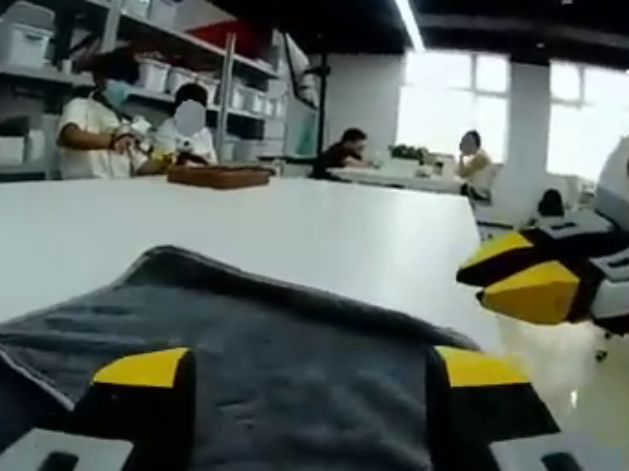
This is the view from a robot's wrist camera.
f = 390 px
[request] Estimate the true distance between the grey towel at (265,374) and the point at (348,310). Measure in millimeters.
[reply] ~106 millimeters.
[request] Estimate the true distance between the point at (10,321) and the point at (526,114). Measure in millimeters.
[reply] ~5596 millimeters.
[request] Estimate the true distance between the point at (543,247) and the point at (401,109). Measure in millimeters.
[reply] ~5309 millimeters.
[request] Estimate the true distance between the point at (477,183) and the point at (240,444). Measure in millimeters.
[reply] ~4547 millimeters.
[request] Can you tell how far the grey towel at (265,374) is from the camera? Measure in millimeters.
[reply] ~238 millimeters.
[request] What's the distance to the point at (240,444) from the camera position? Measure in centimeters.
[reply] ~17.2 centimeters.
